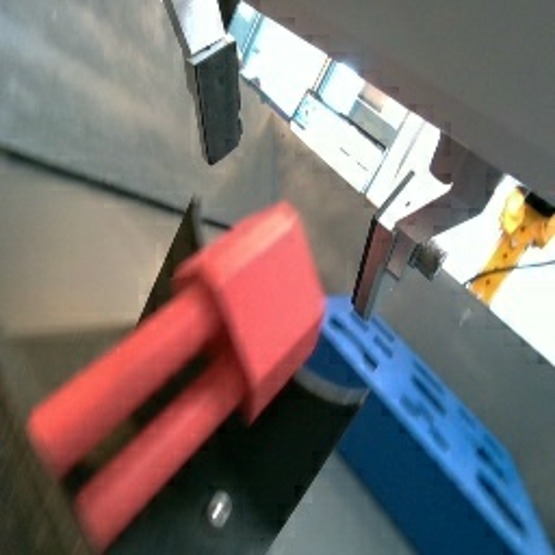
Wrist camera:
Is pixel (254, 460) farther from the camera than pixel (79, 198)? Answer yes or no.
No
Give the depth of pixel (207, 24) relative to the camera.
Approximately 5.4 inches
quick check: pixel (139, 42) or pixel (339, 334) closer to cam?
Pixel (339, 334)
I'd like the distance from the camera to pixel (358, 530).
Approximately 8.5 inches
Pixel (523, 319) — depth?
Approximately 78.3 inches
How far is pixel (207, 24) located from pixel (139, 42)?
Approximately 11.5 inches
